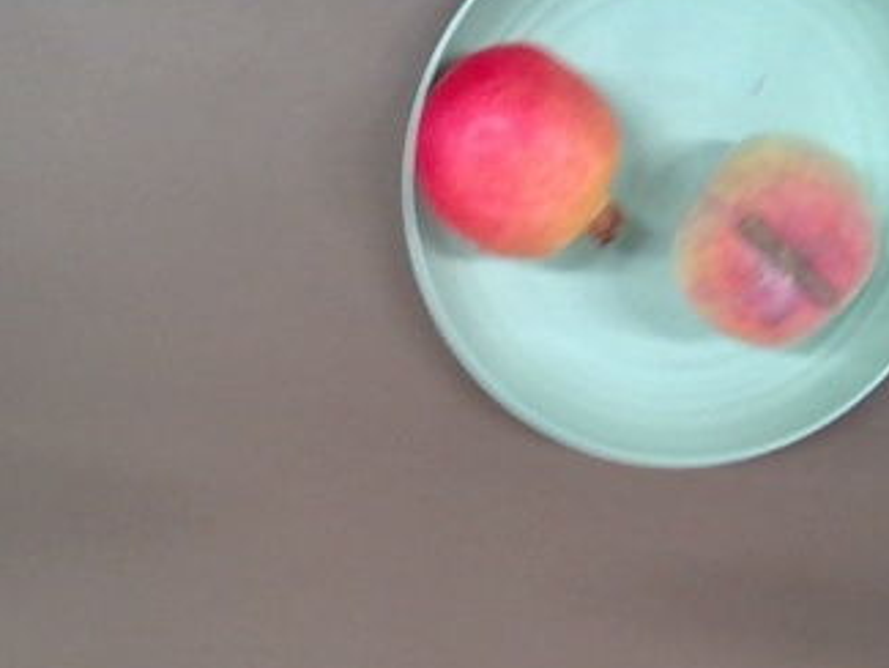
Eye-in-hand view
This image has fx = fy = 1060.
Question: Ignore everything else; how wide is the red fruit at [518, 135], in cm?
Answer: 7.4

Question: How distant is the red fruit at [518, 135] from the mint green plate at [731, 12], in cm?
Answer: 11.6

